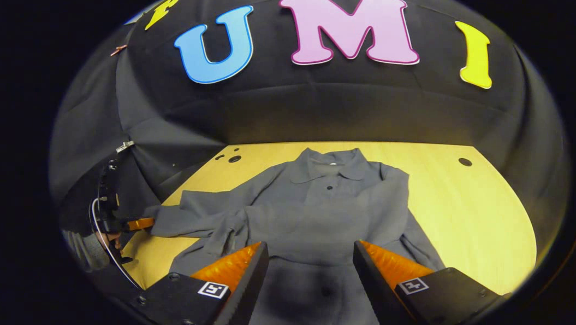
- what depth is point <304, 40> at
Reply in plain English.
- I'd estimate 37.1 centimeters.
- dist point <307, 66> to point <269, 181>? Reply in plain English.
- 38.8 centimeters or so.
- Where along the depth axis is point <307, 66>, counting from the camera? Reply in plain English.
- Depth: 43.4 centimeters.
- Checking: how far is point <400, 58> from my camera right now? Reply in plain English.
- 32.6 centimeters, roughly.
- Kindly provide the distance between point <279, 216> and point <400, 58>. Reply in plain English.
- approx 56.4 centimeters
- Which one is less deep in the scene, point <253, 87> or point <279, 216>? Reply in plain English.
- It's point <279, 216>.
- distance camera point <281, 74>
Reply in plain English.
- 47.2 centimeters, roughly.
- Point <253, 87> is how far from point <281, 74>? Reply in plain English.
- I'd say 11.0 centimeters.
